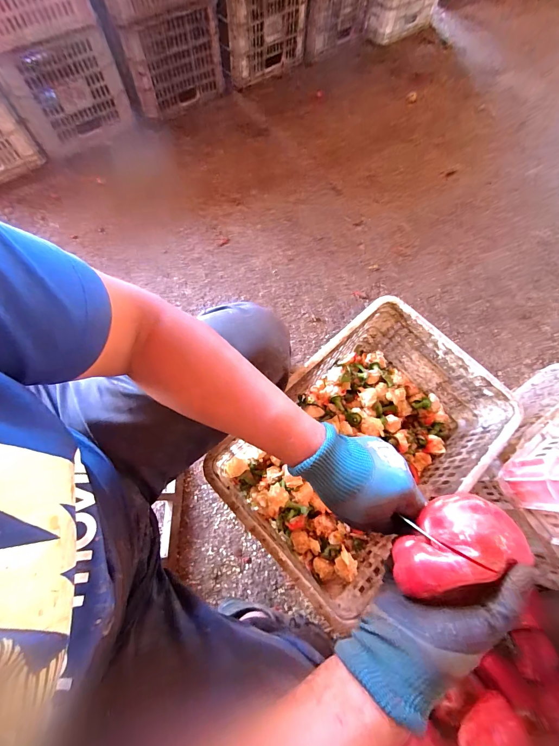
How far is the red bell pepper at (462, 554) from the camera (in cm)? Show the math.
Edges: (391, 554), (533, 554)
True span: about 12.4 cm
Apparent span = 533 - 391 = 142 px
Focal length: about 320 px
Distance = focal length * true span / apparent span = 320 * 12.4 / 142 = 27.9 cm
